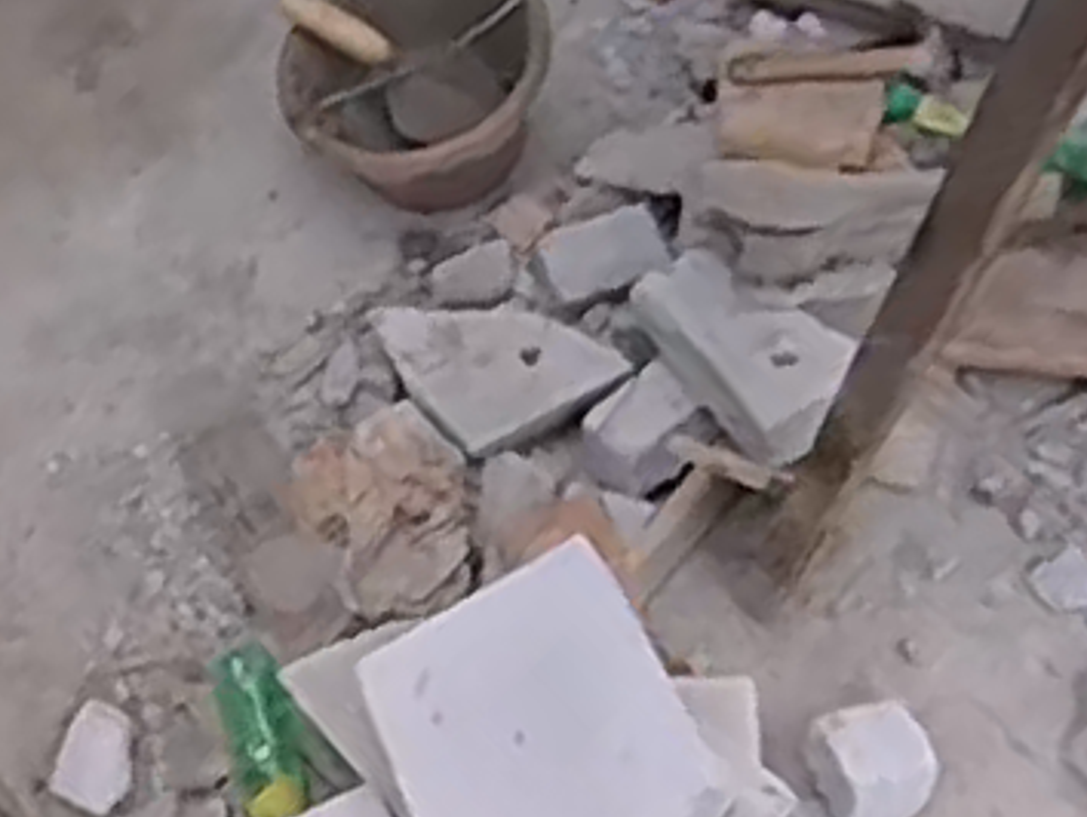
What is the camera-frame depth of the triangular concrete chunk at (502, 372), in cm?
156.7
